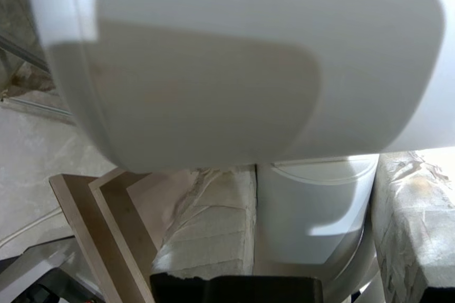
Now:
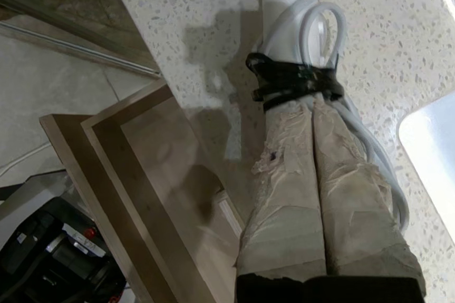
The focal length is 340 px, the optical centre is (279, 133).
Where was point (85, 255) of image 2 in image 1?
out of view
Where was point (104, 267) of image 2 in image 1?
out of view
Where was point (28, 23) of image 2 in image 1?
[40, 98]
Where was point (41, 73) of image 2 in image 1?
[48, 144]
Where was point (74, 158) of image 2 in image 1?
[81, 218]
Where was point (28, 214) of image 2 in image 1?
[22, 289]
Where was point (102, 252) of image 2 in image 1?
out of view
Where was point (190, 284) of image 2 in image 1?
out of view
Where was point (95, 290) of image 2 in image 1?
out of view
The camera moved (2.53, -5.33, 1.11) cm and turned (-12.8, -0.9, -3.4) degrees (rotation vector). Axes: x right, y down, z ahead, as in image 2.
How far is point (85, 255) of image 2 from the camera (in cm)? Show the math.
In image 1: out of view, so can't triangulate
Depth: about 85.9 cm
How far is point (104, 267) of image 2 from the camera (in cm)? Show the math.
In image 1: out of view, so can't triangulate
Depth: about 86.3 cm
